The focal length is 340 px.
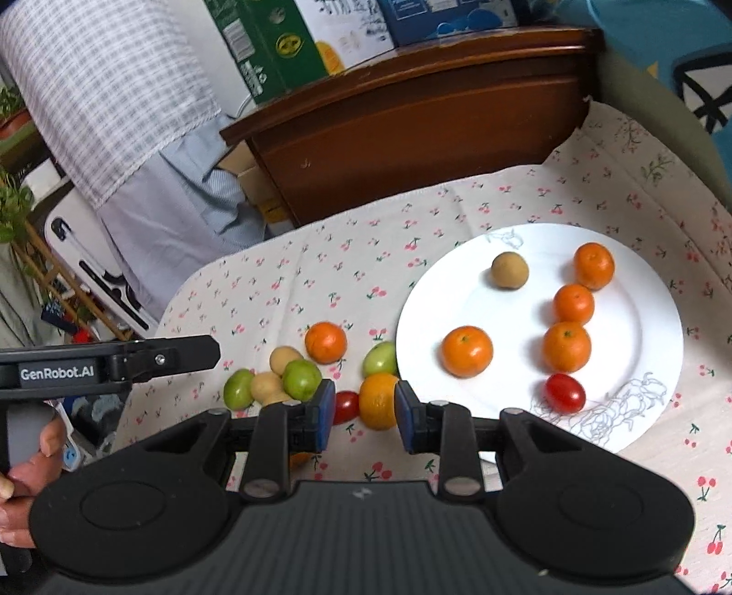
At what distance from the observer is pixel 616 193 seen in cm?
24.0

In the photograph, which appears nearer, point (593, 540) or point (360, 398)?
point (593, 540)

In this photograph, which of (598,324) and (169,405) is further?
(169,405)

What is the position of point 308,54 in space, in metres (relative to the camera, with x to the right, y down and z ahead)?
(-0.060, -0.285, 0.304)

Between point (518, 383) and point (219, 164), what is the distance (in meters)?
0.671

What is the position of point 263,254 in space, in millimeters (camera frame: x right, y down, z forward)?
(-129, -70, 432)

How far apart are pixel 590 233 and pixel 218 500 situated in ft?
0.981

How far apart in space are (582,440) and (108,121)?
0.758 meters

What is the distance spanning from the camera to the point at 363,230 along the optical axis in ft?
1.239

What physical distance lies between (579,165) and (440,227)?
0.584 feet

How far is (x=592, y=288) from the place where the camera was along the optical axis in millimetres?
207

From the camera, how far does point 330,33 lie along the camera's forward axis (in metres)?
0.315

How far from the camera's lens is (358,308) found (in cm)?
29.8

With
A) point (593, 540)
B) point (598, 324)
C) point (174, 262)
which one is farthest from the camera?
point (174, 262)

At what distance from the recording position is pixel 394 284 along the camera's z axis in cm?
30.1

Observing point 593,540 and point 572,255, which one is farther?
point 572,255

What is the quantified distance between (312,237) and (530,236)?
0.254m

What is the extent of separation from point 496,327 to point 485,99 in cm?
26.8

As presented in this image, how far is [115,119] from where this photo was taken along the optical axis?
0.445 m

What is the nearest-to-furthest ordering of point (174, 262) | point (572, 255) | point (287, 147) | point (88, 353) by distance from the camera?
point (88, 353), point (572, 255), point (287, 147), point (174, 262)

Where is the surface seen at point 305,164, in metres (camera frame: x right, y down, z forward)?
(-0.077, -0.194, 0.431)

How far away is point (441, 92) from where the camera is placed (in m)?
0.322

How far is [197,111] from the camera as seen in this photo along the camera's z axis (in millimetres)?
567
